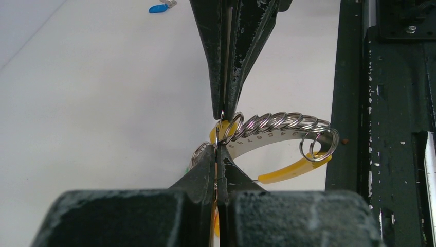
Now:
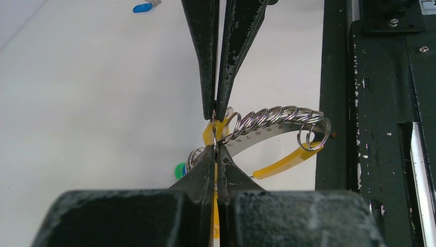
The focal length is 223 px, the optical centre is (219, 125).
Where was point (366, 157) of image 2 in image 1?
[378, 165]
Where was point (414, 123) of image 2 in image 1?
[429, 132]
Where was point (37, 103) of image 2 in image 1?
[56, 99]
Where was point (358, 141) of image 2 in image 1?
[370, 148]
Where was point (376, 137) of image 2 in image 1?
[389, 145]
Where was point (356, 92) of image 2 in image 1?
[370, 99]
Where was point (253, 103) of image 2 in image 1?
[263, 106]
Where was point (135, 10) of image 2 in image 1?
[151, 11]
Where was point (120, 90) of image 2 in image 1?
[134, 89]
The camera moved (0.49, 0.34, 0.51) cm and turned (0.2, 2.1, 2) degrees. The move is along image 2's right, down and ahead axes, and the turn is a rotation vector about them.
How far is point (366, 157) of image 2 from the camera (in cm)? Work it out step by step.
Same point in image 1: (378, 165)
Lens distortion: small
With the camera's turn undone = (378, 165) rotated by (-0.2, -2.1, -2) degrees = (367, 159)
Shift in y = 159 - 157 = 2 px, too small to triangulate
Estimated depth: about 23.4 cm
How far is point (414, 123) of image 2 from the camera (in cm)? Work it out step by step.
Same point in image 1: (429, 132)
Lens distortion: small
With the camera's turn undone = (429, 132) rotated by (-0.2, -2.1, -2) degrees = (414, 126)
Shift in y = 126 - 123 = 3 px, too small to triangulate
Estimated depth: about 23.8 cm
